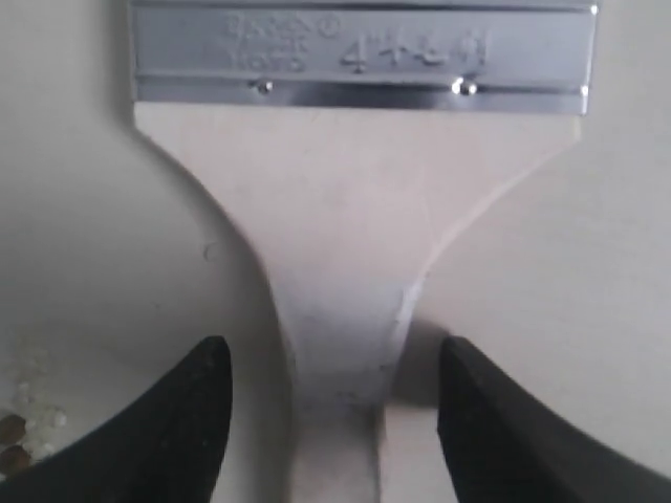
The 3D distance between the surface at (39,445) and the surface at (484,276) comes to 13.6 centimeters.
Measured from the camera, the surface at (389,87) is 11.2 centimeters away.
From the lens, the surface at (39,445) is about 15.3 centimeters away.
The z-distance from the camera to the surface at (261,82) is 11.5 centimeters.
